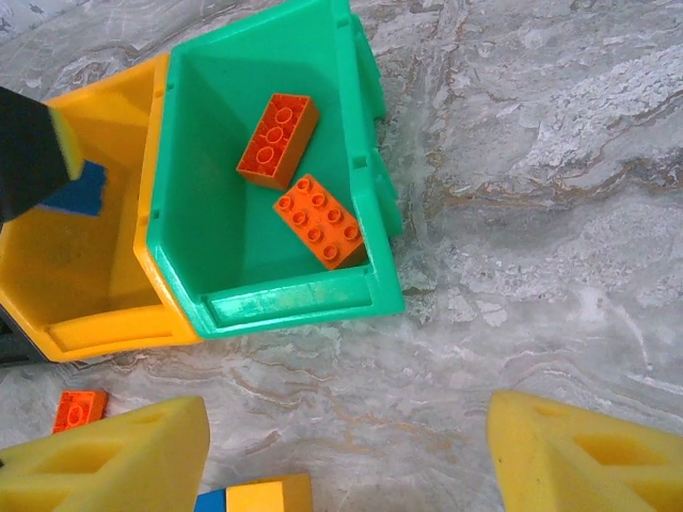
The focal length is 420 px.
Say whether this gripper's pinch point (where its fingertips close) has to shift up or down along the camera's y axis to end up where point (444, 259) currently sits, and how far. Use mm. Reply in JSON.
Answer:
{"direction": "up", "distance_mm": 34}

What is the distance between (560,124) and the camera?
240 millimetres

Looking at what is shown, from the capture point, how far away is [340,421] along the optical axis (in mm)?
228

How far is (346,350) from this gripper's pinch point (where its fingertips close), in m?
0.149

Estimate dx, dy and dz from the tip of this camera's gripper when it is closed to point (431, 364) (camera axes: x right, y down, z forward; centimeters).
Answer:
(4.6, 2.2, 12.8)

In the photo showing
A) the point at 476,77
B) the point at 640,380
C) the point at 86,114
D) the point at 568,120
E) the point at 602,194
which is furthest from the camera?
the point at 86,114

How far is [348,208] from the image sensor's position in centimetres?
26.7

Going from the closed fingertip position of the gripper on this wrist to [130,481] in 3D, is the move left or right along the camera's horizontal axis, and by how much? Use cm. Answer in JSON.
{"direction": "left", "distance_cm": 3.3}

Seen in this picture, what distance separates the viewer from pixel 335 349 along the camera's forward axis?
24.3 cm

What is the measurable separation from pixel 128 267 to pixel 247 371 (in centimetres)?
13.7

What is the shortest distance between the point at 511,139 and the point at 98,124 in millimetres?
290

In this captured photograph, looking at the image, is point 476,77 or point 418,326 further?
point 476,77

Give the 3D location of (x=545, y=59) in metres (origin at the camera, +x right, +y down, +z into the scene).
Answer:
(0.127, -0.123, 0.257)

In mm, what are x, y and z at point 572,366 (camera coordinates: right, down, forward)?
(110, 53, 198)

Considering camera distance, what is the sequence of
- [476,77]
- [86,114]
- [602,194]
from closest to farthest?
1. [602,194]
2. [476,77]
3. [86,114]

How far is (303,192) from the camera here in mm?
258

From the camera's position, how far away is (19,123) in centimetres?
17.9

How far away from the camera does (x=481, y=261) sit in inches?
9.05

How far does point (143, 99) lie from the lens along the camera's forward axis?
0.949 feet

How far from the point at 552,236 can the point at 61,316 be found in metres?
0.311

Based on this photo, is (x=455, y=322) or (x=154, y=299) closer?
(x=455, y=322)

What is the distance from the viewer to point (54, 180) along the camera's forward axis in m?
0.192

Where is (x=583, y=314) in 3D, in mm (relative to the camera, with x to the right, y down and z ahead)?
(118, 28, 204)

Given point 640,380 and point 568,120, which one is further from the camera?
point 568,120

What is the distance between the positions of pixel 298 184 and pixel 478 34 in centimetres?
16.2

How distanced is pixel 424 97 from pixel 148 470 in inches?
10.63

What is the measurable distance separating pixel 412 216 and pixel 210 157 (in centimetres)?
13.3
